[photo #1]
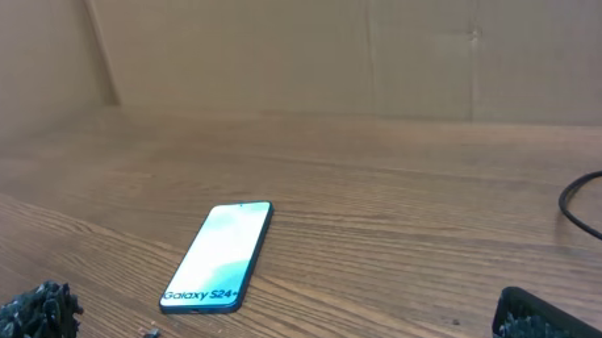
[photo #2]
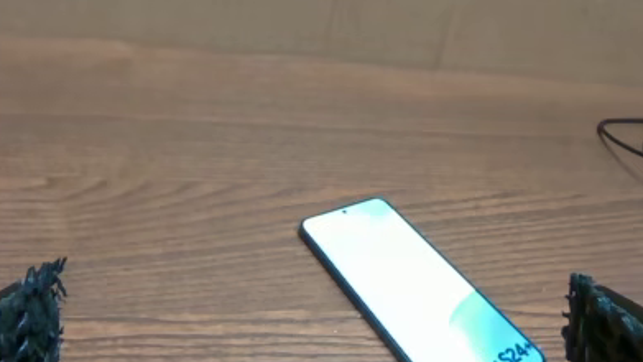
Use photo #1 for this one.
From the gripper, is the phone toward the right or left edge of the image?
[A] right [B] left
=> B
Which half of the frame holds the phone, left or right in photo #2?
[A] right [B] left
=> A
